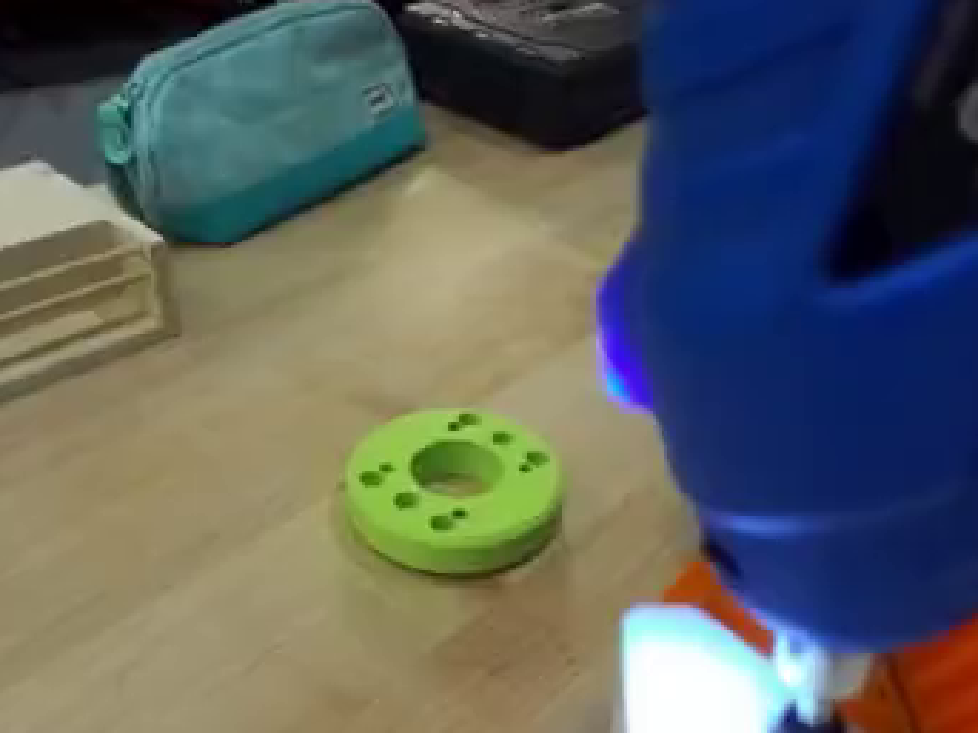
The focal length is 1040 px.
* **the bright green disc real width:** 0.084 m
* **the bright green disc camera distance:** 0.439 m
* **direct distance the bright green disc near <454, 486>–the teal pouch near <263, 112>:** 0.292 m
